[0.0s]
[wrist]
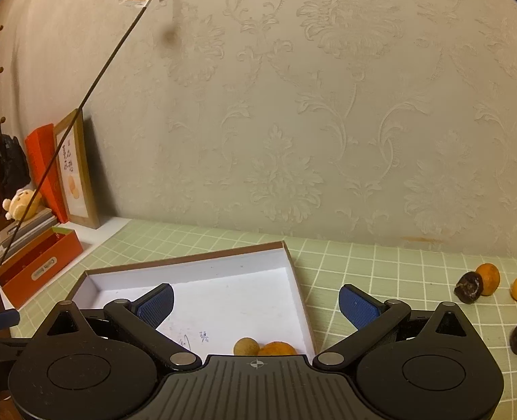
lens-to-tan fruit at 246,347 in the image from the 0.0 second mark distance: 21.4 centimetres
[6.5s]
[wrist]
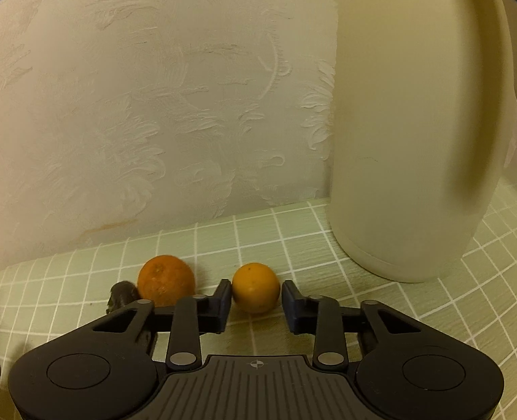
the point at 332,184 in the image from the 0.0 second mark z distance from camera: 38.4 centimetres
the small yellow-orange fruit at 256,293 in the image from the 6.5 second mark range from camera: 14.9 centimetres
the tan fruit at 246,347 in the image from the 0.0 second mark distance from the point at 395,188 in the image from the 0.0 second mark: 29.9 centimetres
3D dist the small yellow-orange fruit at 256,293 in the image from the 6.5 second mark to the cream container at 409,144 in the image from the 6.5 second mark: 12.1 centimetres
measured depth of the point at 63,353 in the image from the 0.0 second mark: 4.4 centimetres
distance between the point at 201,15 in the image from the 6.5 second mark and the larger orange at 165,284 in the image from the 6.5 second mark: 20.2 centimetres
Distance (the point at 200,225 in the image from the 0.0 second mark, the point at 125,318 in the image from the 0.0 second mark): 48.2 centimetres
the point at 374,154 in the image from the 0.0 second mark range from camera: 33.5 centimetres
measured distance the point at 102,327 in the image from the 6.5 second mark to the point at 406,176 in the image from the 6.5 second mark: 15.1 centimetres
